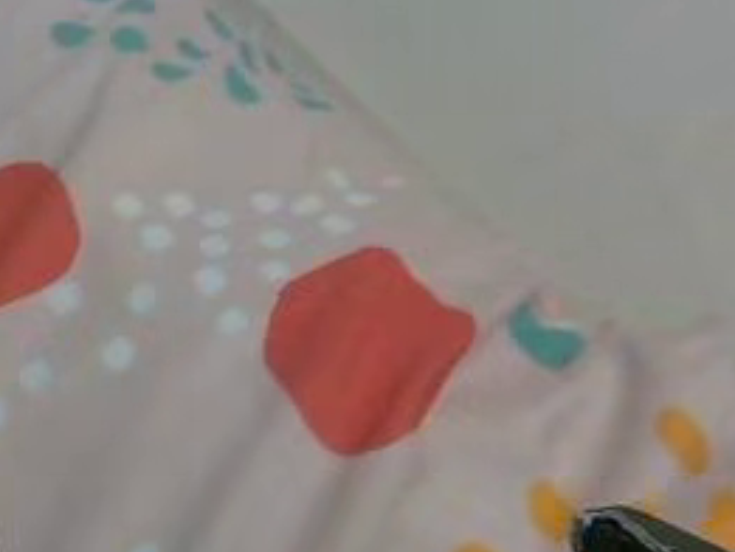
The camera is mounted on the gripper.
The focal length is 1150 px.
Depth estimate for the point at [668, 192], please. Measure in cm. approx. 42 cm
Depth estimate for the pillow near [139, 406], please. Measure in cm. approx. 26 cm
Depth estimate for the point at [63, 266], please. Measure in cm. approx. 28 cm
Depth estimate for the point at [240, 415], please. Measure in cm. approx. 26 cm
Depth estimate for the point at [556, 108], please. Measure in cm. approx. 45 cm
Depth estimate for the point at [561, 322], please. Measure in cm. approx. 31 cm
